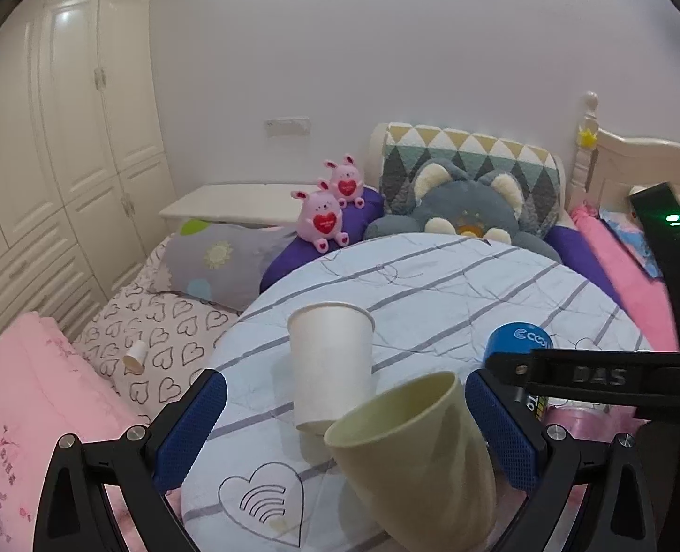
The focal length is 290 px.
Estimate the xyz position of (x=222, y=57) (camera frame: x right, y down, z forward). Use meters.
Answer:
(-0.595, -1.119, 1.067)

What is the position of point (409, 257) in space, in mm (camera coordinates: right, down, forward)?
(93, -25, 383)

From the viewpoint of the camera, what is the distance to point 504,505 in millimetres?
132

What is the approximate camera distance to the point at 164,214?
128.5 centimetres

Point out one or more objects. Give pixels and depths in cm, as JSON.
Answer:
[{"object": "round striped table", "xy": [444, 280], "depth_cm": 34.5}, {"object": "pale green cup", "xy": [421, 463], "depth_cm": 10.1}, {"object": "white paper cup", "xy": [329, 367], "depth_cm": 19.0}]

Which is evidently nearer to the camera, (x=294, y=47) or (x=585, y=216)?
(x=585, y=216)

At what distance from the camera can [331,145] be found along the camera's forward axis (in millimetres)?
1206

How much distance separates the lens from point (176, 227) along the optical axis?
1339mm

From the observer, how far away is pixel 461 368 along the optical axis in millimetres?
242

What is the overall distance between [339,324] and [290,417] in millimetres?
88

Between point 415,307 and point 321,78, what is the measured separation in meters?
1.152

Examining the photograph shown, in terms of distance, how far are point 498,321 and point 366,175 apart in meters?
0.861

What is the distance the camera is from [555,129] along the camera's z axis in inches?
31.20

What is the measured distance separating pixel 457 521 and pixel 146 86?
2.131 metres

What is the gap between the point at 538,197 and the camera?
810 millimetres

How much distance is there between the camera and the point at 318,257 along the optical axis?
2.192ft

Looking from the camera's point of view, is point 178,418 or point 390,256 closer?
point 178,418

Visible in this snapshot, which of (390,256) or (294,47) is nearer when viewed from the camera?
(390,256)
